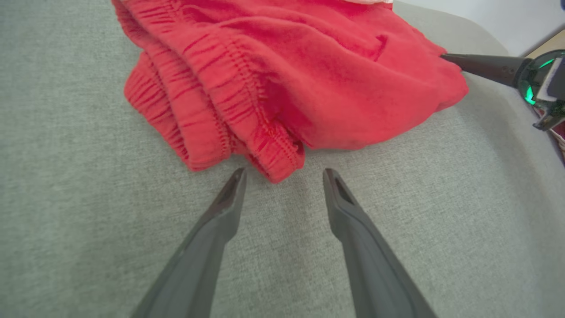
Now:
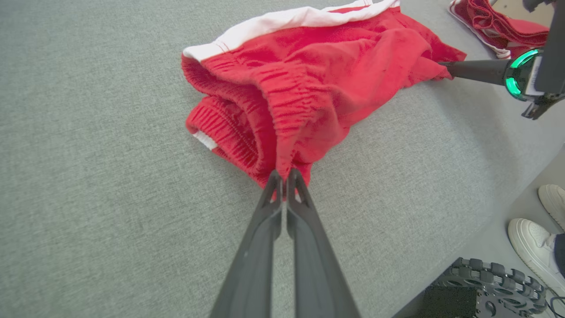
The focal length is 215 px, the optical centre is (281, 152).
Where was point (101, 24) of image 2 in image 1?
[76, 47]
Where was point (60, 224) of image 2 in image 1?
out of view
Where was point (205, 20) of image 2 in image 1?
hidden
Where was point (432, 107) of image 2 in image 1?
[508, 226]
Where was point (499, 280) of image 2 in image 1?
out of view
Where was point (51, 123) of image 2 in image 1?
out of view
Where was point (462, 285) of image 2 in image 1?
out of view
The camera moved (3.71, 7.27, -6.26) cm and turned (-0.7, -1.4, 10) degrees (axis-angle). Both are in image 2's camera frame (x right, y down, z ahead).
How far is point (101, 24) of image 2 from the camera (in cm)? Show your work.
In image 1: (76, 47)
Lens distortion: too large to triangulate
Depth by eye ≈ 17.9 cm
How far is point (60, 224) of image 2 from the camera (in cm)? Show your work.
In image 1: out of view, so can't triangulate
Depth by eye ≈ 11.2 cm
